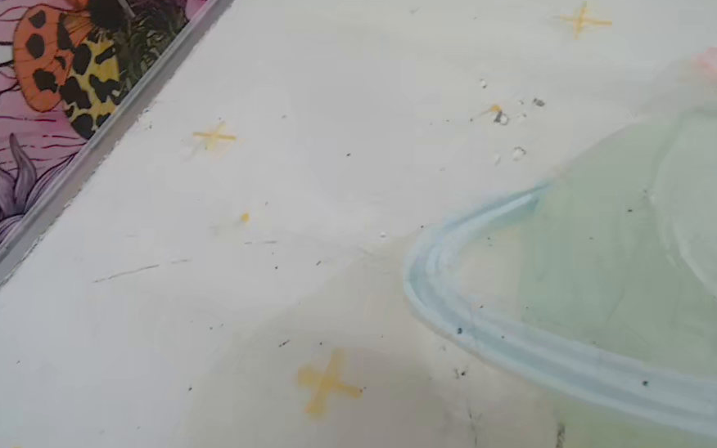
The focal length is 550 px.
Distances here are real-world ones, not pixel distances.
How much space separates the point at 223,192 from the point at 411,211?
87 mm

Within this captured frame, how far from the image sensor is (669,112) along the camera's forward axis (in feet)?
0.799

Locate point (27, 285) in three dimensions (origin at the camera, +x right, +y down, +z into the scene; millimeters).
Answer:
(-141, 25, 240)

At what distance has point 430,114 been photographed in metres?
0.264

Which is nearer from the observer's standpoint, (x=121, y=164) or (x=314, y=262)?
(x=314, y=262)

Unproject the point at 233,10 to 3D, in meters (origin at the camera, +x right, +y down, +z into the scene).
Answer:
(-0.075, -0.121, 0.335)

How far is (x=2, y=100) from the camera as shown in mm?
299

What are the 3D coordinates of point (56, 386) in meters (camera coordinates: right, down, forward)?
(-0.113, 0.057, 0.212)

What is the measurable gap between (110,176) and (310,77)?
109 millimetres

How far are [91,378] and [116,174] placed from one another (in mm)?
98

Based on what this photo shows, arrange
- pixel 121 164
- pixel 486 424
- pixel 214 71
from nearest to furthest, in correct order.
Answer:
pixel 486 424
pixel 121 164
pixel 214 71

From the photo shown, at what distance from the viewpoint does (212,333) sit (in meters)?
0.215

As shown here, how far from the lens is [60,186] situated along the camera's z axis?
340 millimetres

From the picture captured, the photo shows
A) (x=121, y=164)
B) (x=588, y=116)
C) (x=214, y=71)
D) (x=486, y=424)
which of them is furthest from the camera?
(x=214, y=71)

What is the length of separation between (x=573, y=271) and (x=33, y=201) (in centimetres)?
30.0

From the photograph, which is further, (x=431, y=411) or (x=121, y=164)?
(x=121, y=164)

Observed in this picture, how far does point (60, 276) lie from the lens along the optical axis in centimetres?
24.1

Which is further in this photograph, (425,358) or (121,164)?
(121,164)

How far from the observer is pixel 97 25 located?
1.119 ft

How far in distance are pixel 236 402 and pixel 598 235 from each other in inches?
5.88

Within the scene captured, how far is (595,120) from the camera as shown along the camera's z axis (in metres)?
0.247

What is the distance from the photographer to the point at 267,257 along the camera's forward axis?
23.1 centimetres

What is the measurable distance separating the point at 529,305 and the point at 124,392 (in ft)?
0.500
